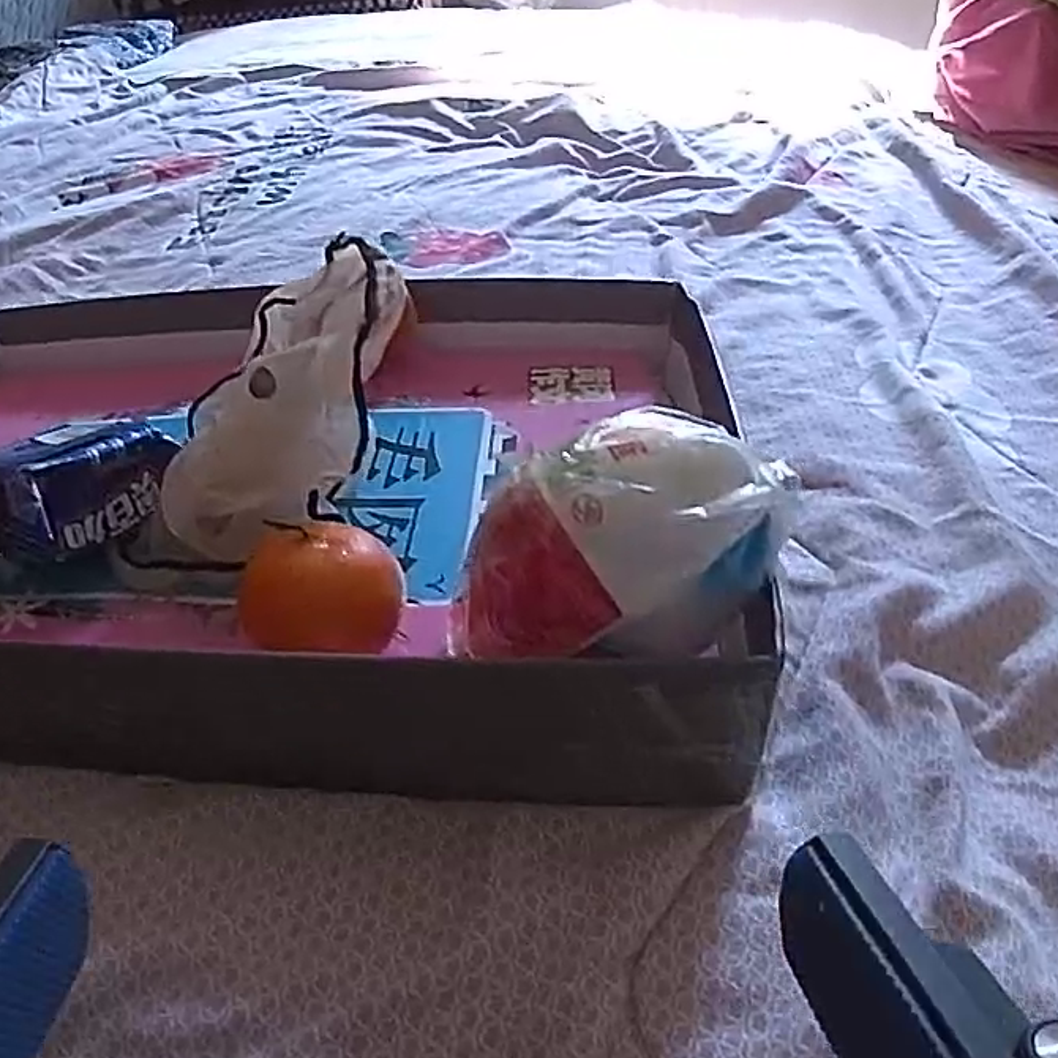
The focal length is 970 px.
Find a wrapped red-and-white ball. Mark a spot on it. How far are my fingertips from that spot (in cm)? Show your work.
Where the fingertips would meet: at (449, 850), depth ≈ 12.9 cm
Wrapped red-and-white ball: at (626, 537), depth ≈ 17.3 cm
Forward = object depth − fingertip depth = 17.3 − 12.9 = 4.4 cm
Right of the fingertips ≈ 3.2 cm
Down from the fingertips ≈ -4.5 cm
Distance = √(forward² + right² + down²) = √(4.4² + 3.2² + (-4.5)²) = 7.1 cm
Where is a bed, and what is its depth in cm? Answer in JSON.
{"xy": [1005, 585], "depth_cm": 23.5}
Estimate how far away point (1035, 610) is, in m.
0.232
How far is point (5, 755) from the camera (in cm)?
21.1
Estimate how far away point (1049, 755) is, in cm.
19.8
